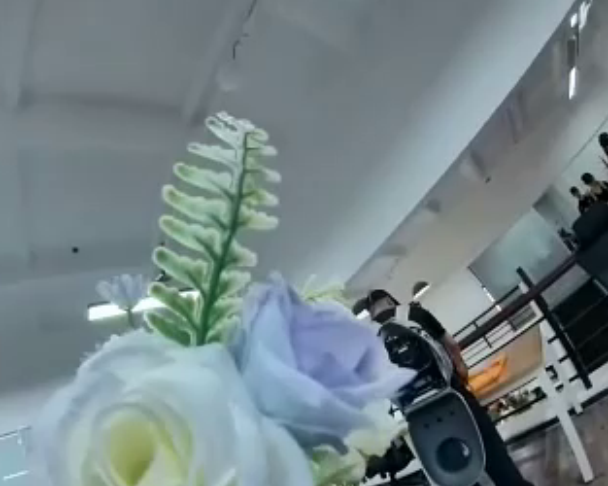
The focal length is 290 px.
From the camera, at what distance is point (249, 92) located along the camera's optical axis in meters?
3.08

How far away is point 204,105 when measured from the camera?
2872mm

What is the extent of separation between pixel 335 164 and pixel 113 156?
246.3 centimetres

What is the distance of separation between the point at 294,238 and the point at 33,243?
10.548 ft

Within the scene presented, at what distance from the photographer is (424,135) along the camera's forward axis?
310.7 centimetres

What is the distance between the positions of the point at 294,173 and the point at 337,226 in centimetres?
95.2

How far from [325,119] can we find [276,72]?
0.90 metres

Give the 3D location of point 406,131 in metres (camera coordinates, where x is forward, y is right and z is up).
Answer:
(3.242, 1.074, 1.165)

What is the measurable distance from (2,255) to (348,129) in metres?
4.06

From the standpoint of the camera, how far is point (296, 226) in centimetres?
416.6

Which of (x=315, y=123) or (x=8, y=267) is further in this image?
(x=315, y=123)

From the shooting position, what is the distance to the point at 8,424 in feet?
5.75

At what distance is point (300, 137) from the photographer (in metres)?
3.80

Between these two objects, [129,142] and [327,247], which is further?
[327,247]

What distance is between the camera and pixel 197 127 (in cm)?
295.9

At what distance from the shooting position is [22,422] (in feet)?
6.14

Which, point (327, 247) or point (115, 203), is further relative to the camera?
point (327, 247)

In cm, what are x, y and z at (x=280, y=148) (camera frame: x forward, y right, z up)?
(375.4, -25.0, 114.7)

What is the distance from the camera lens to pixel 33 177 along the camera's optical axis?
6.690 feet

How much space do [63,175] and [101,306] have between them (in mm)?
1327

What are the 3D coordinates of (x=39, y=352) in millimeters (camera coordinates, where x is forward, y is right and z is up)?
(2611, -3366, -1218)
